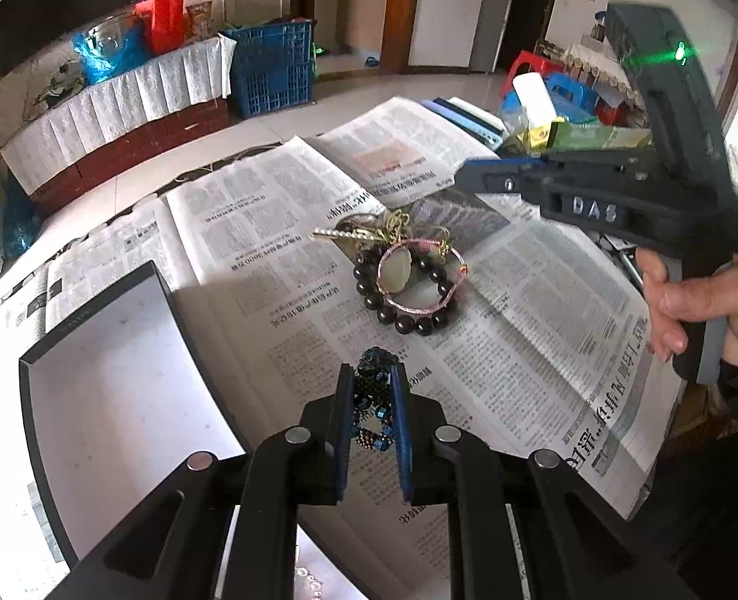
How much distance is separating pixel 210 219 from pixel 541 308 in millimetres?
328

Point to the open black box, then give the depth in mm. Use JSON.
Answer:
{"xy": [100, 331], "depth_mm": 195}

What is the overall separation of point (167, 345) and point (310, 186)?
0.723 feet

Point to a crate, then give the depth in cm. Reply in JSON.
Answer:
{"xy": [270, 73], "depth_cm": 125.3}

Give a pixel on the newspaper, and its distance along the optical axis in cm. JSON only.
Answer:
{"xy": [281, 249], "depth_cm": 27.0}

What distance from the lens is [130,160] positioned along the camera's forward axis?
1.083 meters

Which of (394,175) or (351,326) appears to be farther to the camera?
(394,175)

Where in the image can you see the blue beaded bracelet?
(373, 373)

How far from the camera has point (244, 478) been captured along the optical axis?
0.065m

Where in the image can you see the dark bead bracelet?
(404, 295)

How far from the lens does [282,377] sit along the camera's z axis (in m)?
0.205

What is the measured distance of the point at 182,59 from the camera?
88.6 centimetres

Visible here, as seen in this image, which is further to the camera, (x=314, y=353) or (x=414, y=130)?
(x=414, y=130)

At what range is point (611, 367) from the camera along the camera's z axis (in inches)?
8.64

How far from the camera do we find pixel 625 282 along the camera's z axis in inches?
11.34

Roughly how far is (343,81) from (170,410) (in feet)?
7.537

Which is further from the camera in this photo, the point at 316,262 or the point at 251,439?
the point at 316,262

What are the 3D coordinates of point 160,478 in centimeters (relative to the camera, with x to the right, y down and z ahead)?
(-13.8, 11.8, 15.2)

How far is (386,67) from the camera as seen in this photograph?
6.887ft

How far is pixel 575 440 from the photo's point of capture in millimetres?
185

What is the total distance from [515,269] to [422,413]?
23.3cm

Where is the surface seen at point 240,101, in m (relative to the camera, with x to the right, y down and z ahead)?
(-0.652, -1.006, 1.290)
